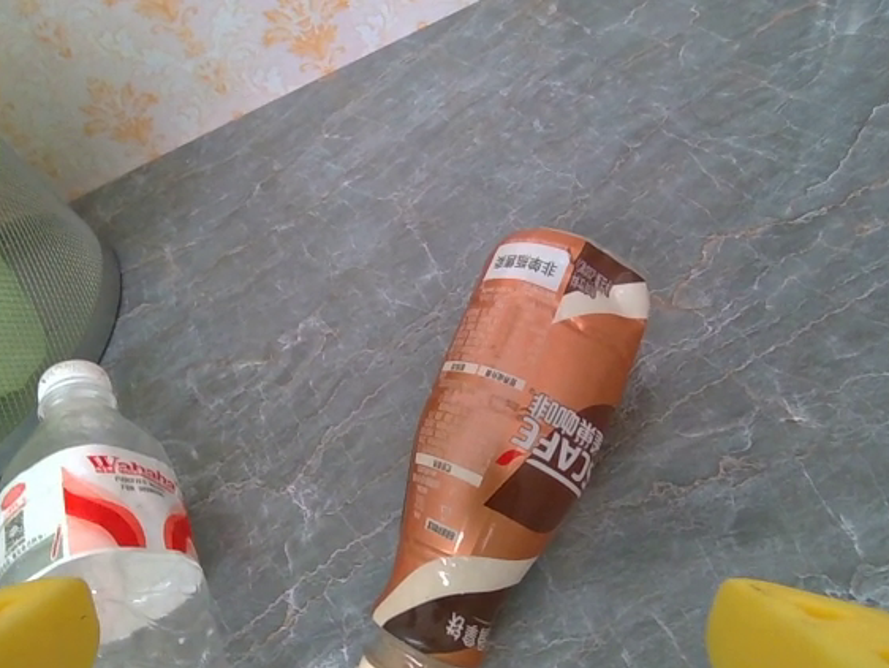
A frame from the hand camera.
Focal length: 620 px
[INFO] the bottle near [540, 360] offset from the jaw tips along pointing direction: 10.0 cm.
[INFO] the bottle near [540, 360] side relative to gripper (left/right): Right.
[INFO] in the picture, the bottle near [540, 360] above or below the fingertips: Above.
